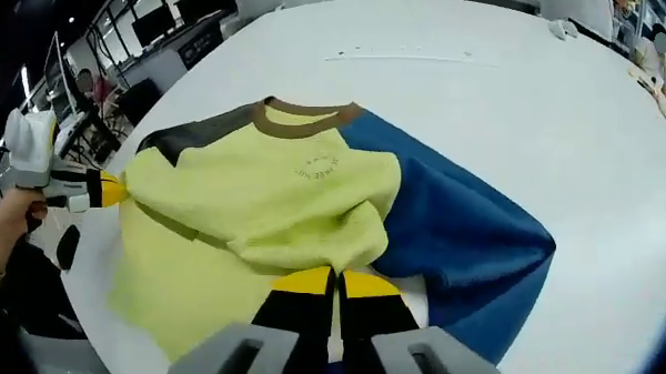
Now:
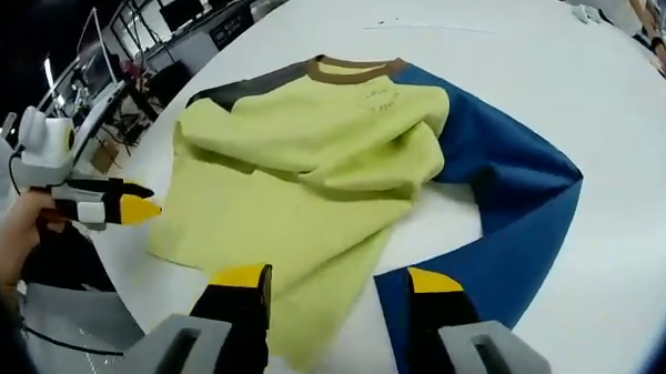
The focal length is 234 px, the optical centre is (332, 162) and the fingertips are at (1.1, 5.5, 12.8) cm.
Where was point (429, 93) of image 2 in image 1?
[377, 163]
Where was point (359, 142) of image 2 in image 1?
[298, 215]
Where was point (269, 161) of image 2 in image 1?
[208, 228]
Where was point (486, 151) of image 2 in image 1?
[439, 233]
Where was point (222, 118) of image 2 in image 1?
[166, 172]
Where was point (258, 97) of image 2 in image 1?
[201, 148]
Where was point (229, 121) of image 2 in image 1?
[172, 176]
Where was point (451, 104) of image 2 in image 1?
[403, 175]
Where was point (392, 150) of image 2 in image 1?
[332, 227]
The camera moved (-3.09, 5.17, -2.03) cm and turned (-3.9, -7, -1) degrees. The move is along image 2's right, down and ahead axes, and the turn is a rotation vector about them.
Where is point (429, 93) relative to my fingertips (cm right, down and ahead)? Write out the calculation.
Same point in image 1: (377, 163)
Lens distortion: too large to triangulate
Depth ≈ 18.8 cm
Right of the camera ≈ 8.5 cm
Down from the camera ≈ -6.1 cm
From the fingertips = (right, down, depth) - fingertips = (8.5, -6.1, 18.8) - (1.1, 5.5, 12.8) = (7.4, -11.6, 6.0) cm
If I closed now, would that point be between the fingertips? no
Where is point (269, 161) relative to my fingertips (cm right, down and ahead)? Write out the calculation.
Same point in image 1: (208, 228)
Lens distortion: too large to triangulate
Depth ≈ 21.6 cm
Right of the camera ≈ -6.0 cm
Down from the camera ≈ -0.1 cm
From the fingertips = (right, down, depth) - fingertips = (-6.0, -0.1, 21.6) - (1.1, 5.5, 12.8) = (-7.1, -5.6, 8.8) cm
If I closed now, would that point be between the fingertips? no
